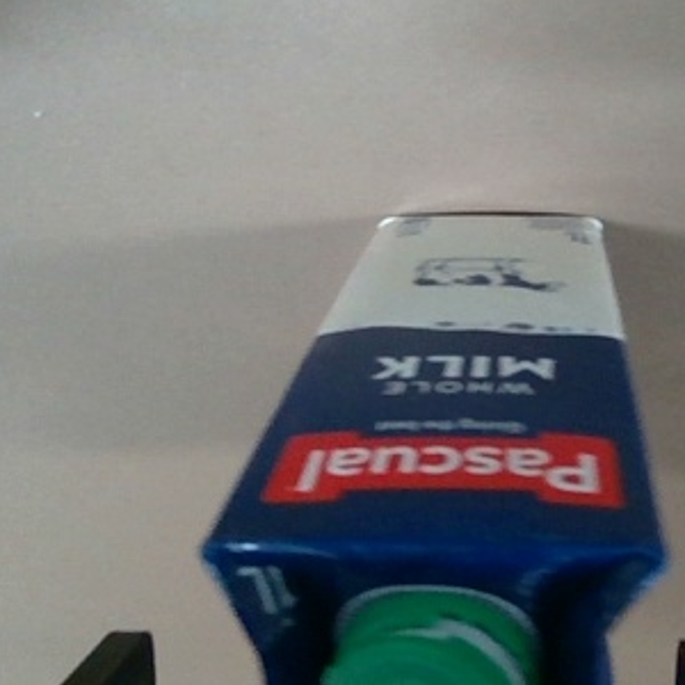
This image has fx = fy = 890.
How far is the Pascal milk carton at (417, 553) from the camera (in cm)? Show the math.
True size ≈ 6.6 cm
Endpoints: (206, 553), (663, 553)
Apparent size = 663 − 206 = 457 px
Distance from the camera = focal length × true size ÷ apparent size = 890 × 6.6 ÷ 457 = 12.9 cm
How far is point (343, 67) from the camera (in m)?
0.279
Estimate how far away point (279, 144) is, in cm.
29.0
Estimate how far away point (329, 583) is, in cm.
12.7
